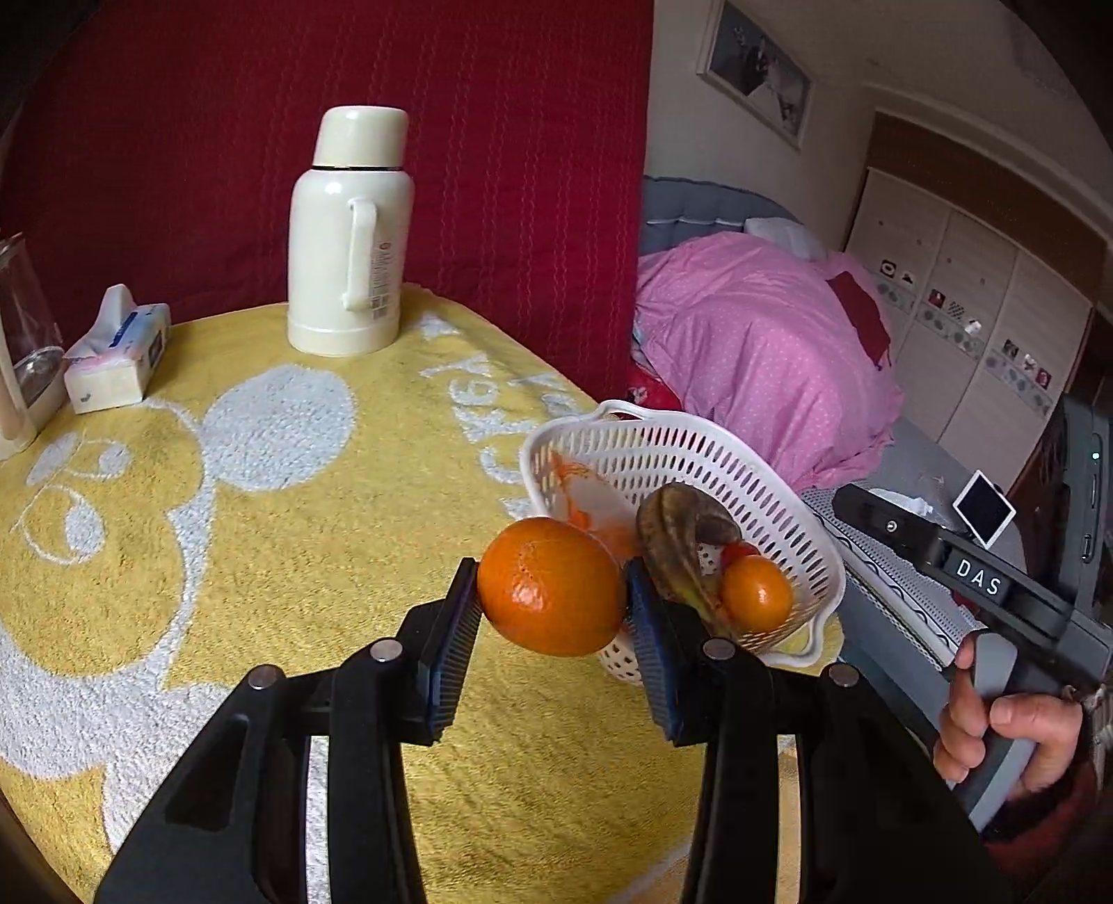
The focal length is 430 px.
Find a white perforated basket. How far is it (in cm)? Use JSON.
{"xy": [654, 450], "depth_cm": 28.2}
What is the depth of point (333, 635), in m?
0.178
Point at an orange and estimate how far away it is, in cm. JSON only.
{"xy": [550, 585], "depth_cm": 10.0}
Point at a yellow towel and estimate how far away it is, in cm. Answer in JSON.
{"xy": [279, 500], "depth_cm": 22.9}
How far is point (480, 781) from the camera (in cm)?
14.3
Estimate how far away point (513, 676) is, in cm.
18.8
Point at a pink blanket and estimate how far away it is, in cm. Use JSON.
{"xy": [743, 327], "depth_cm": 102.9}
